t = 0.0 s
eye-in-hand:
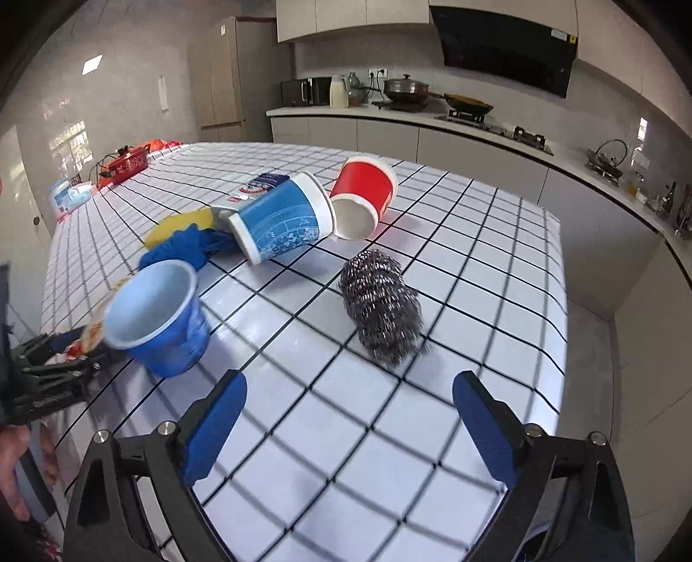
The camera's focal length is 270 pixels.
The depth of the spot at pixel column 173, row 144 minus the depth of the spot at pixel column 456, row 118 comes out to -420 mm.
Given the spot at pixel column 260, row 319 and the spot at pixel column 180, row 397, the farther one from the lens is the spot at pixel column 260, row 319.
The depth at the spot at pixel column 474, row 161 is 1164 mm.
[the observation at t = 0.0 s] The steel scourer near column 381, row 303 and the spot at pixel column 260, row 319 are 93 mm apart.
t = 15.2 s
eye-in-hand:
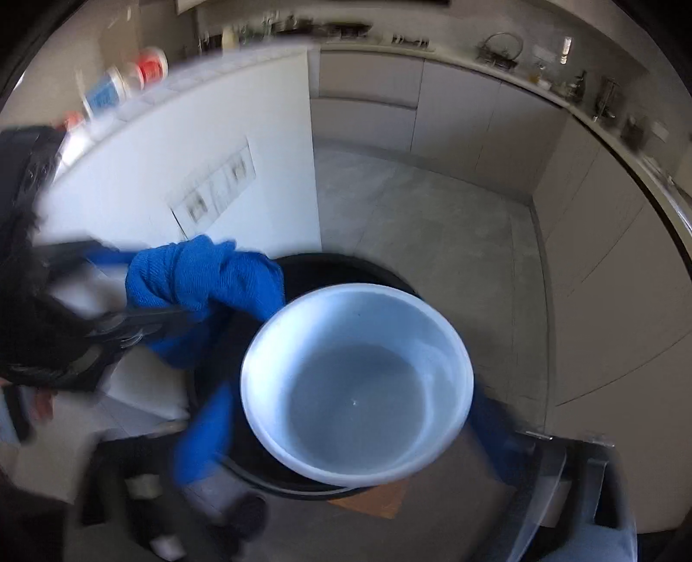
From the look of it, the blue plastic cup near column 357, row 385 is 110 mm from the camera.
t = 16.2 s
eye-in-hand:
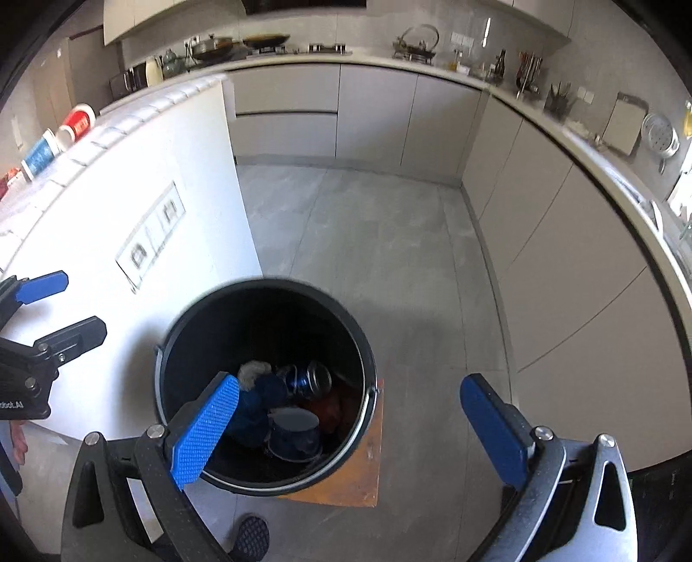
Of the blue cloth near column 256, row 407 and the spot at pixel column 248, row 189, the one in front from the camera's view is the blue cloth near column 256, row 407.
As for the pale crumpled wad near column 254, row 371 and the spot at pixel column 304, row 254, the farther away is the spot at pixel column 304, row 254.
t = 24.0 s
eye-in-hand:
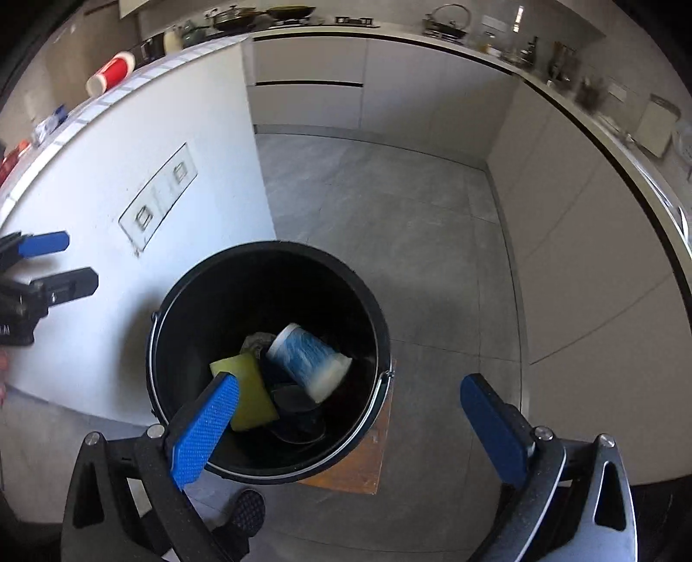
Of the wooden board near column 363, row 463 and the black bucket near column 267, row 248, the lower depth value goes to the black bucket.
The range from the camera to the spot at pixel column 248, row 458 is 207 mm.
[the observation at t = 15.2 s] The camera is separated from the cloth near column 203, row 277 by 120 mm.
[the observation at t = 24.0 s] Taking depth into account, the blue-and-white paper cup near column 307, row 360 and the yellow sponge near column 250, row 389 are 91 mm apart.
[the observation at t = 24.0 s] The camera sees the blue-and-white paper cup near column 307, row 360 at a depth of 293 mm.
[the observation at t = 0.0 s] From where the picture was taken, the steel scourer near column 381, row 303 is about 157 mm away.
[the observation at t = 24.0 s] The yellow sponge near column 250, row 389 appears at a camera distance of 308 mm.
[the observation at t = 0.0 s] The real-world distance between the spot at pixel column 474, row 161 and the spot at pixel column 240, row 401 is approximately 1499 mm.
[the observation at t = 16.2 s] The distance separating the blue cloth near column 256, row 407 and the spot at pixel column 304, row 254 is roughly 902 mm.
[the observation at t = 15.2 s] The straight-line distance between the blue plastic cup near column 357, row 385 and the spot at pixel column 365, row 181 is 1472 mm.
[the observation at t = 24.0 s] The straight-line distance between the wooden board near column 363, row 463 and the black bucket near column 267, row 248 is 347 mm.
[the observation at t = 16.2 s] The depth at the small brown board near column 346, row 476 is 376 mm.
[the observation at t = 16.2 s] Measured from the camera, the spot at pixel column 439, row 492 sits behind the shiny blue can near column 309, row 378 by 312 mm.
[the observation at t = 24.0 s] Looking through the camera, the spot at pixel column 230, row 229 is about 556 mm away.
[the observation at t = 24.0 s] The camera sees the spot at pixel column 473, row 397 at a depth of 93 mm.
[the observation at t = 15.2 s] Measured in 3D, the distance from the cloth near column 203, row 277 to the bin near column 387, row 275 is 176 mm.
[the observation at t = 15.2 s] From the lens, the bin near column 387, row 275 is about 257 mm away.
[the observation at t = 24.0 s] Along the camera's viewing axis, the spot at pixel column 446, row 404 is 798 mm out.
